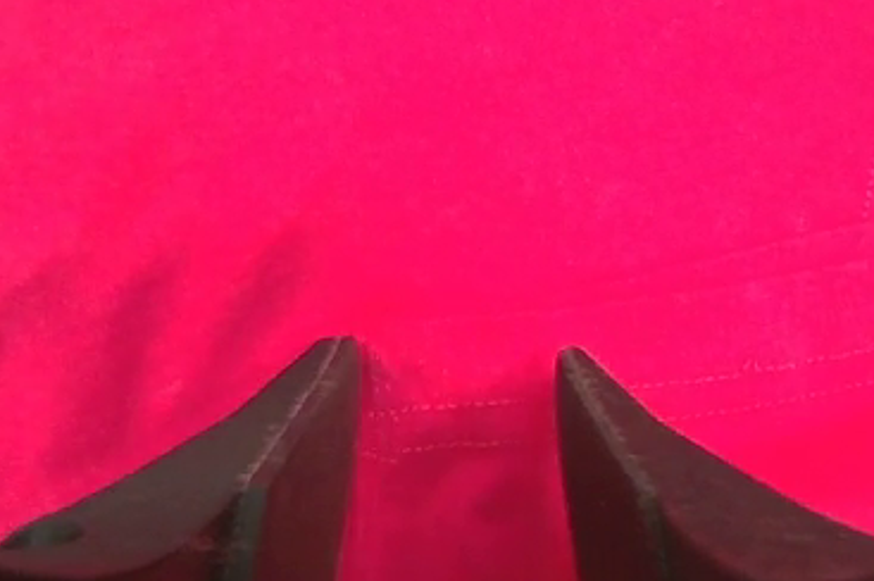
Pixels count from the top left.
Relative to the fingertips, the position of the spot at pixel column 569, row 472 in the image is lower.
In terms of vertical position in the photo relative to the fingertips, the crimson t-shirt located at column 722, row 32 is further up.
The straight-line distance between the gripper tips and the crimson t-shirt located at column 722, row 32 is 0.08 m.
